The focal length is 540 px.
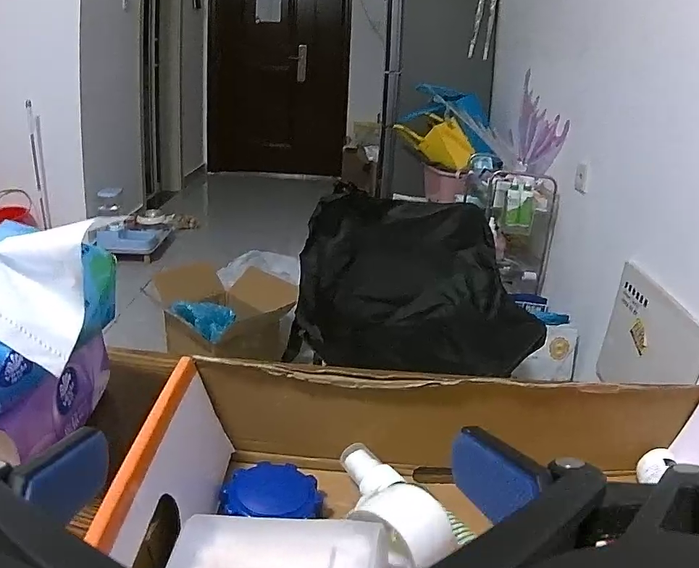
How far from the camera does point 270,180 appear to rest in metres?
4.295

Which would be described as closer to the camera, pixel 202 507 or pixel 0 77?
pixel 202 507

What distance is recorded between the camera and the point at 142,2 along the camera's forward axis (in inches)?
108.39

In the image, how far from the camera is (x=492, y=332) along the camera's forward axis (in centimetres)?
121.6

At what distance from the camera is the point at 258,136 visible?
4353mm

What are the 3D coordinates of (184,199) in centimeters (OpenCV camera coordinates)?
(-111.5, -58.2, 354.5)

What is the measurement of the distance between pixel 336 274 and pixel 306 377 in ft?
3.359

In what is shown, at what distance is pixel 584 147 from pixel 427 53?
1269 millimetres

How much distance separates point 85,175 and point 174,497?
248.4 centimetres

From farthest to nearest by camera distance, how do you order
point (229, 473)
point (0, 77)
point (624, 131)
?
1. point (0, 77)
2. point (624, 131)
3. point (229, 473)

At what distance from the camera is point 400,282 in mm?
1349

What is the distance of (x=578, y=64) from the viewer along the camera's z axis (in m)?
1.578

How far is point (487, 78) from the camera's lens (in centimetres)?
259.9

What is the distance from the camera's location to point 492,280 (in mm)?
1299

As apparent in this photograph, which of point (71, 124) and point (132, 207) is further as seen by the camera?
point (132, 207)

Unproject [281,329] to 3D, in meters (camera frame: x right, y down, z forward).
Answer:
(-0.197, 0.131, 1.566)

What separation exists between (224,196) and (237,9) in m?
1.642

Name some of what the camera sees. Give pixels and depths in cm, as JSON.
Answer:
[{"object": "box", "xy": [429, 408], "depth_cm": 29.0}, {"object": "translucent white container", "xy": [276, 548], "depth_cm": 18.5}, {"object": "white spray bottle", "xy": [393, 500], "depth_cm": 20.8}, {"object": "blue-capped jar", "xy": [274, 489], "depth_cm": 26.1}]
